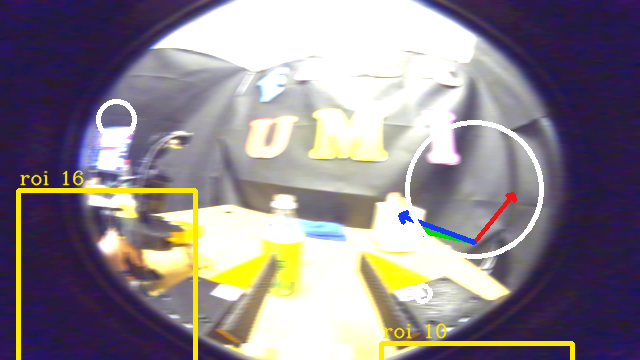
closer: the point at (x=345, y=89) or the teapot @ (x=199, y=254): teapot @ (x=199, y=254)
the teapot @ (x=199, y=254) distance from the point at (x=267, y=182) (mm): 684
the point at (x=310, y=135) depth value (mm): 825
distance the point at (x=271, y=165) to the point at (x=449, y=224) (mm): 988
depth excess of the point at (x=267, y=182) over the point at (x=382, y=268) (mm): 778
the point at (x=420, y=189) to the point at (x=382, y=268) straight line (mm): 623
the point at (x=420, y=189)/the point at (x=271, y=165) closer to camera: point at (x=420, y=189)
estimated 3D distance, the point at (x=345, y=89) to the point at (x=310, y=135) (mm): 394
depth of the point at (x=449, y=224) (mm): 523
